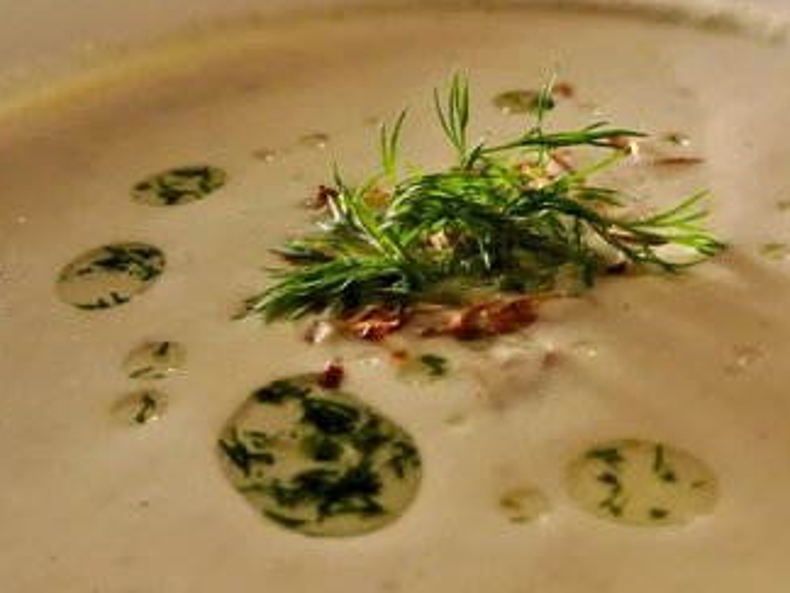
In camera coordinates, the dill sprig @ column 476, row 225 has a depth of 10.2 in.
